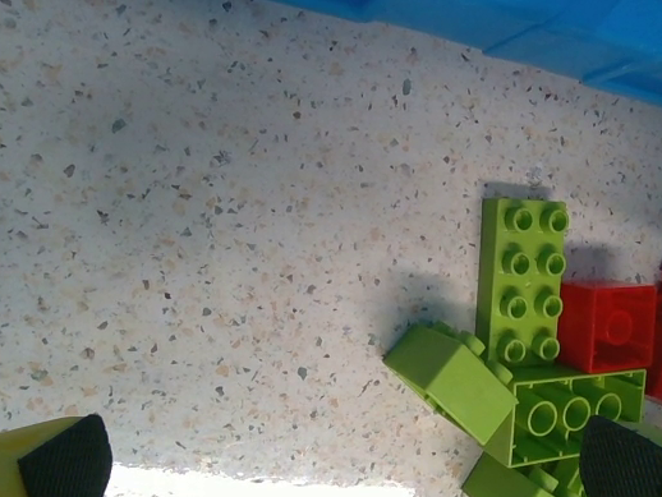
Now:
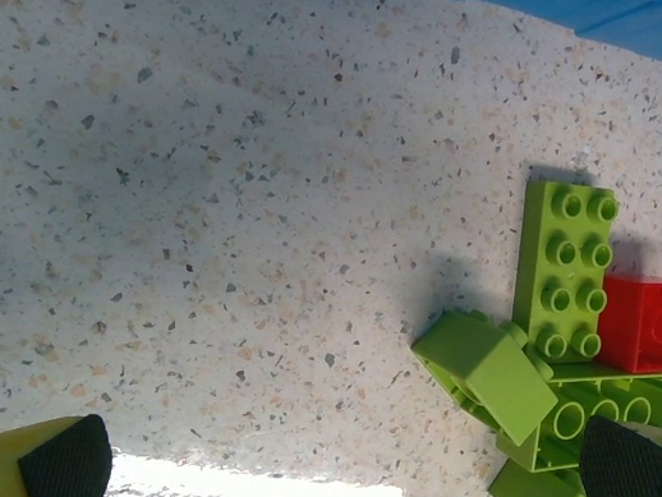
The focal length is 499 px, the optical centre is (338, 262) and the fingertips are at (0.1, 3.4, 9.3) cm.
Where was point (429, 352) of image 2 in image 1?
[394, 363]
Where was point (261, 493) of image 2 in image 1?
out of view
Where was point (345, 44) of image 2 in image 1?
[302, 84]
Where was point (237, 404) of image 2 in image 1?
[217, 417]
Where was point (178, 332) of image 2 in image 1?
[160, 354]
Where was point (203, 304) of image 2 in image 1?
[182, 328]
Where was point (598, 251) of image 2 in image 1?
[552, 260]
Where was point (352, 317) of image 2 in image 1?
[321, 333]
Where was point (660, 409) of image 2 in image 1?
[630, 404]
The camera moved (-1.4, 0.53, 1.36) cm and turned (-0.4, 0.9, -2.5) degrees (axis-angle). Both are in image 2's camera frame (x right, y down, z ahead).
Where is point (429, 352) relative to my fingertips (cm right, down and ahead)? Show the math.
Same point in image 1: (394, 363)
Lens distortion: small
With the camera's turn undone = (394, 363) rotated by (0.4, -0.9, 2.5) degrees = (382, 361)
Shift in x = 382 - 429 = -47 px
Pixels from centre = 382 - 338 = 44 px
Depth = (focal length * move right - pixels from centre * move ahead) / shift = (499 * (-1.4) - 44 * 1.36) / (-47) = (-698.6 - 59.84) / (-47) = -758.44 / (-47) = 16.1 cm
Right of the camera = (x - centre x) * depth / focal length = (429 - 338) * 16.1 / 499 = 2.9 cm
Down from the camera = (y - centre y) * depth / focal length = (352 - 262) * 16.1 / 499 = 2.9 cm
Offset = (right, down, depth) - fingertips = (2.9, 2.9, 16.1) - (0.1, 3.4, 9.3) = (2.8, -0.5, 6.8) cm
Is that point where the fingertips would close? no
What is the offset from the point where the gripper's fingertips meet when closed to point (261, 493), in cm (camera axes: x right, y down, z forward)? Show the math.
Same point in image 1: out of view, so can't triangulate
Depth ~ 15.3 cm
Right of the camera = (x - centre x) * depth / focal length = (261 - 338) * 15.3 / 499 = -2.4 cm
Down from the camera = (y - centre y) * depth / focal length = (493 - 262) * 15.3 / 499 = 7.1 cm
Offset = (right, down, depth) - fingertips = (-2.4, 7.1, 15.3) - (0.1, 3.4, 9.3) = (-2.5, 3.7, 6.0) cm
Is that point where the fingertips would close? no
